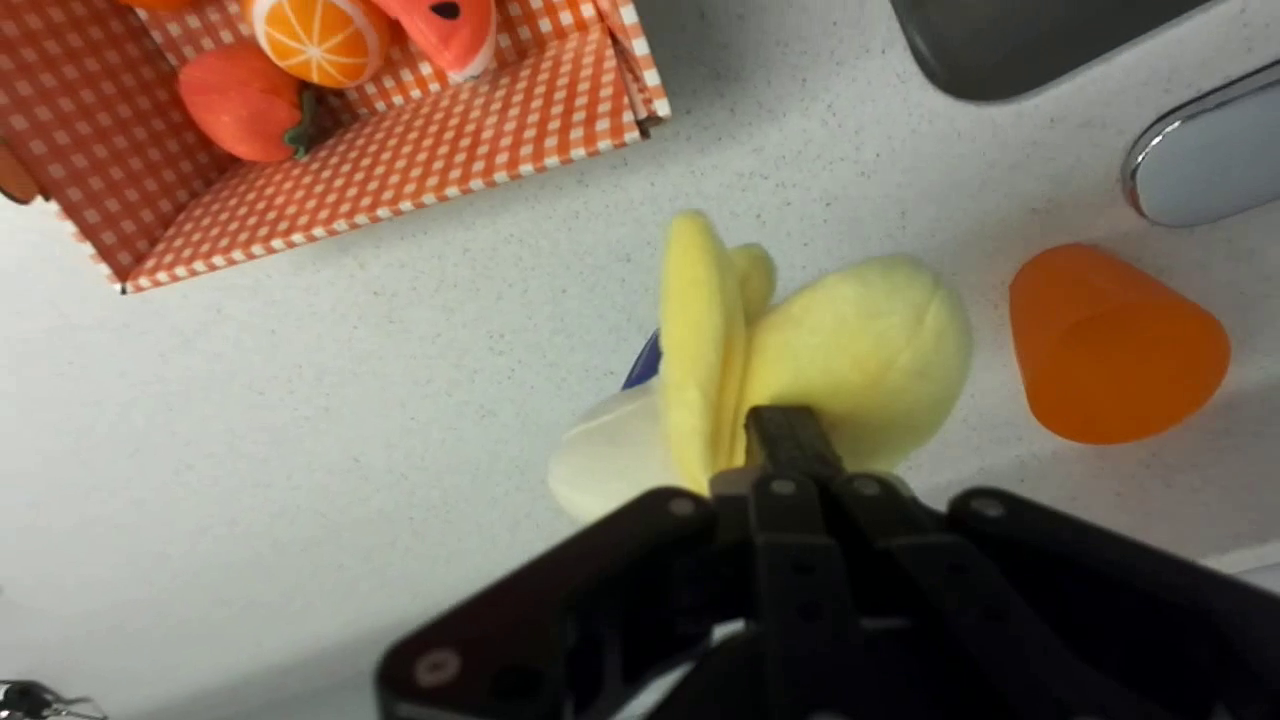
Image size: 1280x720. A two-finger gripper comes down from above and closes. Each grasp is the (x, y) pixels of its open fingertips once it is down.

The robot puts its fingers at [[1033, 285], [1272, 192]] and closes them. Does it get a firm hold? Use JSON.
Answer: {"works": false, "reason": "slips"}

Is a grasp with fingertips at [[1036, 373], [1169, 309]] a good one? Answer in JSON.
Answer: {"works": false, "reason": "too_narrow"}

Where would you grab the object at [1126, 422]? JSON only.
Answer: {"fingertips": [[1001, 392], [1213, 285]]}

